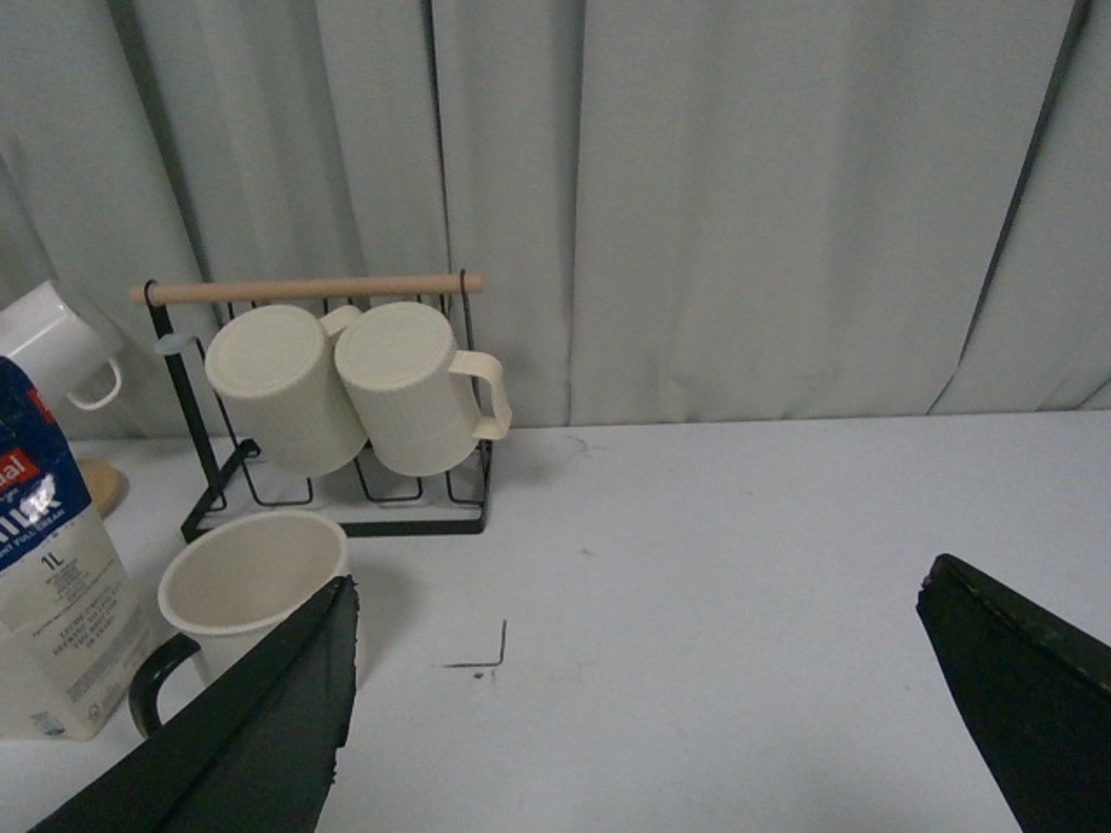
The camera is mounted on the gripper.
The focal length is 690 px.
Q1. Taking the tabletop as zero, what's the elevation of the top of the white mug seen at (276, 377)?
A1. 6.8 inches.

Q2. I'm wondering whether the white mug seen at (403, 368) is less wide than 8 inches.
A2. Yes.

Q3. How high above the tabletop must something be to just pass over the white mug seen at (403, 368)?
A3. 6.7 inches.

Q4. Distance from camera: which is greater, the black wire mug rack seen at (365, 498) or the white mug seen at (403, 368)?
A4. The black wire mug rack.

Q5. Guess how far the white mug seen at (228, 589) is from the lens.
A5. 15.2 inches.

